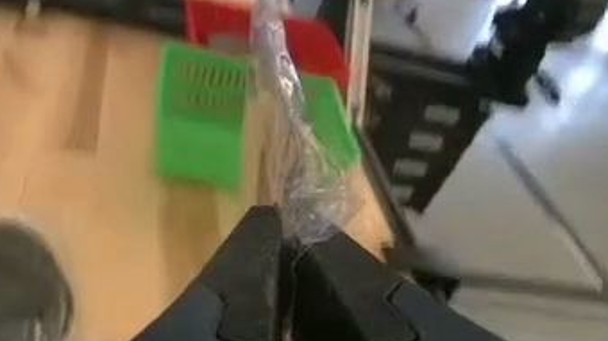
How far from the camera would you say the point at 569,38 is in centimeters? Tell me briefly.
Answer:
About 69.2 cm from the camera.
Quick check: how far is the point at 63,241 from the point at 424,31 in centimeters? Tell me briefly.
Answer:
Approximately 318.2 cm.
How far is the point at 18,86 away from the point at 526,33 in centimeters? Tell me briefly.
Answer:
Approximately 55.6 cm.
How far from the camera would you say the point at 526,33 is in centimeters? Tell me briefly.
Answer:
Looks like 69.5 cm.
How far off is the point at 490,263 from whoever took this picture in centimeters? Tell me briefly.
Answer:
Close to 194.7 cm.
Does the point at 424,31 appear closer to the camera than the point at 63,241 in this picture?
Answer:
No
hey which is further back, the point at 501,43 or the point at 18,86
Tell me briefly.
Answer:
The point at 501,43 sits farther back.
